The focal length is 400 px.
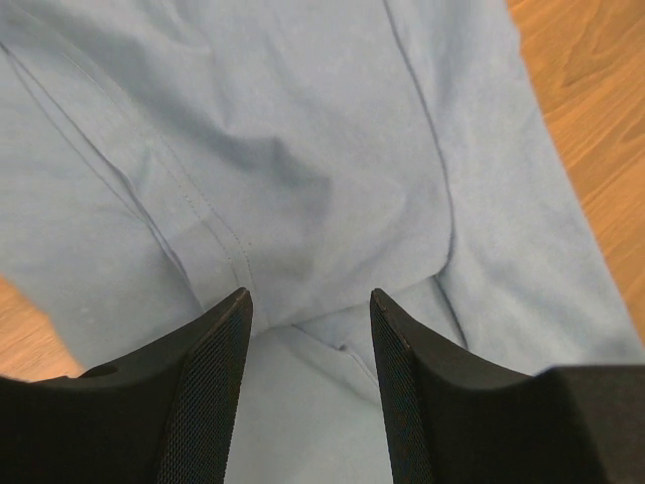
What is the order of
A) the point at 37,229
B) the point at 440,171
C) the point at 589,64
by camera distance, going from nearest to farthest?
the point at 37,229 < the point at 440,171 < the point at 589,64

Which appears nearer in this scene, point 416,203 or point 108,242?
point 108,242

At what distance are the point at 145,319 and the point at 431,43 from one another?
216 mm

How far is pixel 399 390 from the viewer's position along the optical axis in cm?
8.8

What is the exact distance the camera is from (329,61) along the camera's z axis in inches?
8.26

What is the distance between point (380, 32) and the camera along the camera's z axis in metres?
0.220

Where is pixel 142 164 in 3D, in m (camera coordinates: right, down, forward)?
(-0.083, -0.037, 0.179)

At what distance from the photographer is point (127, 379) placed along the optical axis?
0.066 meters

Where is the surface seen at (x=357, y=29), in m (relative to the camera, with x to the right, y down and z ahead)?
(0.018, -0.119, 0.216)

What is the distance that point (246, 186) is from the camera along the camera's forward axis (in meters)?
0.194

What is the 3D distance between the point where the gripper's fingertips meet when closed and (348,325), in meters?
0.065

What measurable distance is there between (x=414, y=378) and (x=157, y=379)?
0.046 m

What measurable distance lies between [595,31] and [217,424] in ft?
1.111

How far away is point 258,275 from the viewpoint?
19.4cm

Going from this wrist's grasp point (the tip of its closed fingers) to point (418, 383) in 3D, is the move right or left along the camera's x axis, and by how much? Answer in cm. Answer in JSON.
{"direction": "right", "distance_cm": 2.3}

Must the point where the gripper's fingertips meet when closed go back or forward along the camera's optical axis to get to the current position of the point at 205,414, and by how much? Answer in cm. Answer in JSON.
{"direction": "back", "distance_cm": 5.8}

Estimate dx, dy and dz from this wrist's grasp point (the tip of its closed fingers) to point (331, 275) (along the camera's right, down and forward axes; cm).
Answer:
(0.9, -0.4, 5.7)

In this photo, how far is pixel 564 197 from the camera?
0.849ft

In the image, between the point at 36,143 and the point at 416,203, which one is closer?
the point at 36,143

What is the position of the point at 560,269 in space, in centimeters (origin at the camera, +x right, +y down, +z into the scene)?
(15.4, 1.5, 25.5)

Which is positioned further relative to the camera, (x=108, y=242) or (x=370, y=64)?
(x=370, y=64)

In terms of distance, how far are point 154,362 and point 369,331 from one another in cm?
14.6

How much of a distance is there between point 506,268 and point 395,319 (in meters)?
0.162

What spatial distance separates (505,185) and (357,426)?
0.167 metres

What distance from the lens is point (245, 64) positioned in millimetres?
196

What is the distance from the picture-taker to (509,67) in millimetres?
248

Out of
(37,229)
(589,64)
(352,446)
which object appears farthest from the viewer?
(589,64)
